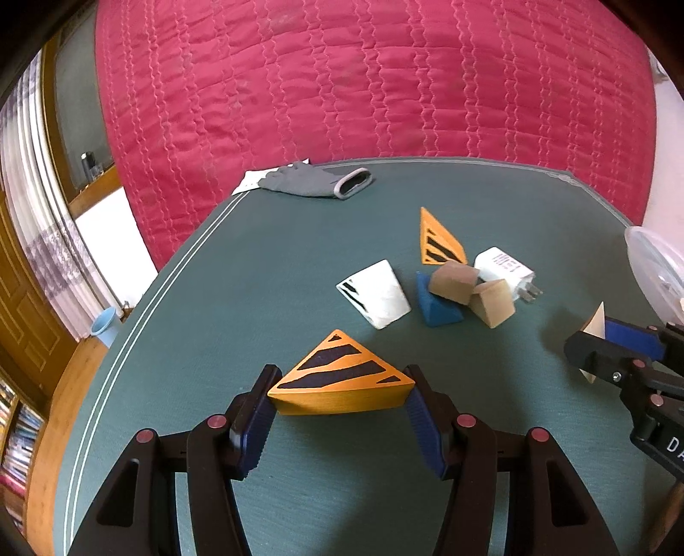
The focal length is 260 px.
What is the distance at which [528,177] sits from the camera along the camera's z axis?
0.369 meters

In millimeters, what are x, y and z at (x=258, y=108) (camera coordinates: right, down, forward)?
(-179, -402, 425)

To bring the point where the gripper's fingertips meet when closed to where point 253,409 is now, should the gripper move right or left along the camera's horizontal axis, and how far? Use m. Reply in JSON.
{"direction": "left", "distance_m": 0.031}

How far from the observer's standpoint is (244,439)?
0.069 meters

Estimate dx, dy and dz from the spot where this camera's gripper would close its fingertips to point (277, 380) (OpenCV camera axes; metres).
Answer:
(-0.027, -0.002, -0.026)

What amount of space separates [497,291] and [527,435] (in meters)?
0.122

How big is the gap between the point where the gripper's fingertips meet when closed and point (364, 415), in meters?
0.030

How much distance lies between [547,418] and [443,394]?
9.0 centimetres

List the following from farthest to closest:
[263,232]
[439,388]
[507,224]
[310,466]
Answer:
[263,232]
[507,224]
[439,388]
[310,466]

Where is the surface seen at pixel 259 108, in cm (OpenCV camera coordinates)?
(-17.7, -40.2, 42.4)

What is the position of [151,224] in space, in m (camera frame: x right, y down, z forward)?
(-0.572, -0.227, 0.608)

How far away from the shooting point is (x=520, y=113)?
37.0 cm

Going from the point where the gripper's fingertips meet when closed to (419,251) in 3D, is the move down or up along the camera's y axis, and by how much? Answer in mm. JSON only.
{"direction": "up", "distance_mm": 80}

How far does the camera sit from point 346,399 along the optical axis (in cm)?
9.6

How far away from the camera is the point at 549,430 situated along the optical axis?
0.103 meters

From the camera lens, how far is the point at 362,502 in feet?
0.327

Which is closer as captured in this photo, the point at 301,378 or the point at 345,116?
the point at 301,378

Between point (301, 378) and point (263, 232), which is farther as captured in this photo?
point (263, 232)

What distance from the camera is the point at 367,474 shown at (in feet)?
0.362

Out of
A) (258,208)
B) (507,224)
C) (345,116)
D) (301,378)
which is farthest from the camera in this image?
(345,116)

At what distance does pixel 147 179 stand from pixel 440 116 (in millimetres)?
747

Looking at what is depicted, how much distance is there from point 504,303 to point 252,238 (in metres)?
0.275

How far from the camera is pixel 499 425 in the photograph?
0.115 m

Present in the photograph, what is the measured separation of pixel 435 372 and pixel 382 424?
0.146ft

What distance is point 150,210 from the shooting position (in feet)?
1.902

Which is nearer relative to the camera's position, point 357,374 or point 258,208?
point 357,374

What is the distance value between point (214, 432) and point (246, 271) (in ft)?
0.669
